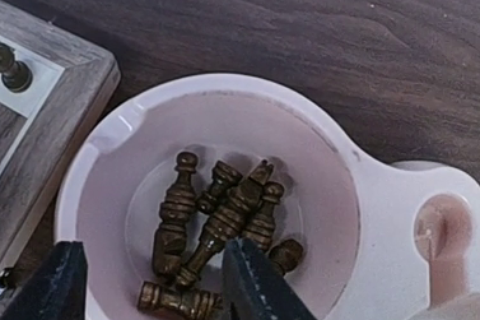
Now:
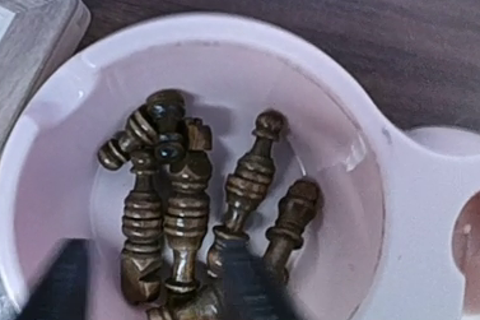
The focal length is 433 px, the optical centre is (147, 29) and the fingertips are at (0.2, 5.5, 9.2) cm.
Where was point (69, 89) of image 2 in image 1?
[122, 125]
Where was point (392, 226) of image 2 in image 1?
[366, 221]
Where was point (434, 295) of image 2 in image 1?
[403, 273]
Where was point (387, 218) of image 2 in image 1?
[362, 216]
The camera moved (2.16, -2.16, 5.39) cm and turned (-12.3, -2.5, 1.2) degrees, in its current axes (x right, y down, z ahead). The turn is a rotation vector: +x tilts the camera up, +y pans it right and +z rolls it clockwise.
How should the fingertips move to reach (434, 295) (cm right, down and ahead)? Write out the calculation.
Same point in image 1: (403, 273)
Lens distortion: too large to triangulate
Depth: about 10.2 cm
Right of the camera: about 9.5 cm
Down from the camera: about 8.8 cm
From the fingertips = (right, down, depth) - fingertips = (9.5, 8.8, 10.2) - (0.2, 5.5, 9.2) = (9.3, 3.3, 1.0) cm
Between the fingers? no
